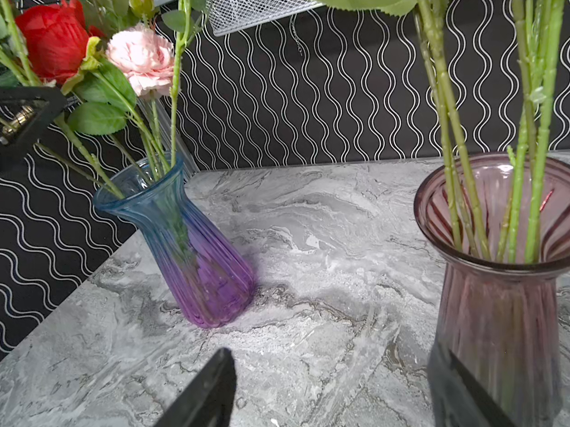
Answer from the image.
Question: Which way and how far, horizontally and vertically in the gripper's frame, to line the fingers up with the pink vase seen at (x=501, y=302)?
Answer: 10.0 cm right / 4.7 cm down

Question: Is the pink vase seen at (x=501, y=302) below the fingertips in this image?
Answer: no

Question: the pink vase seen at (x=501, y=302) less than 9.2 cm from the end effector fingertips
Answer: no

